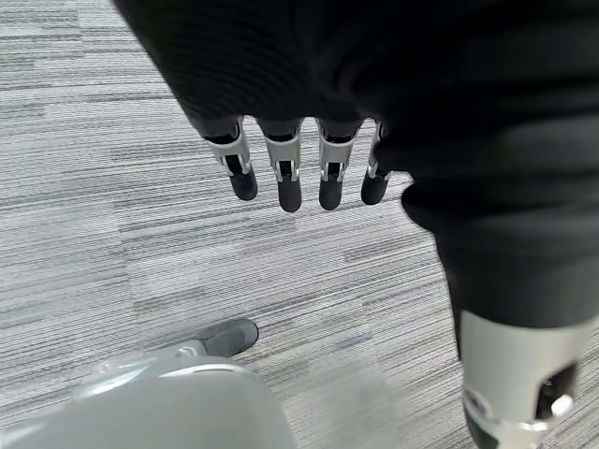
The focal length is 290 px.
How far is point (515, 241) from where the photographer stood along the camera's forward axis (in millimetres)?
51

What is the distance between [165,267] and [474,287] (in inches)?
21.15

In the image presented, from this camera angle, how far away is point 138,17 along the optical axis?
0.057 m

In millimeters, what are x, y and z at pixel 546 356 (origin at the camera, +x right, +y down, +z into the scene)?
(50, 24, 61)

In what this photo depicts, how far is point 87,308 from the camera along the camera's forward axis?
0.479 metres

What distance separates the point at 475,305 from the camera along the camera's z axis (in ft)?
0.213

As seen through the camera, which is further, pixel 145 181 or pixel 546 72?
pixel 145 181

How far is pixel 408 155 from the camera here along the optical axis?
0.059m

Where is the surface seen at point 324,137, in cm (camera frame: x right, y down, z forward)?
(0.9, -4.9, 13.7)

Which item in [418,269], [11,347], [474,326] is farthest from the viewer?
[418,269]

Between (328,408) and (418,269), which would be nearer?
(328,408)

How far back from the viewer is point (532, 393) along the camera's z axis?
0.065 meters

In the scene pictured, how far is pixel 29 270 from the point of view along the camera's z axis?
468mm

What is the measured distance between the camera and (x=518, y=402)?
0.067 m

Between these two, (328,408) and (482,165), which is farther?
(328,408)

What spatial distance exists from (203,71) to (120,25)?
2.267 ft

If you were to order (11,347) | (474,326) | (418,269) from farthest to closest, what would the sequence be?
(418,269) → (11,347) → (474,326)

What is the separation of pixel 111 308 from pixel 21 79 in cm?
42.7

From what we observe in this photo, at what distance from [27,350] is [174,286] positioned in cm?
22.7

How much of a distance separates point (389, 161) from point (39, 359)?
2.003 ft

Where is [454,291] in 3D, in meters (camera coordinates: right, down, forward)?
(0.035, 0.012, 0.069)

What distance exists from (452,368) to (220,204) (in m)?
0.606

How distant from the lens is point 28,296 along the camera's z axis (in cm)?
46.2
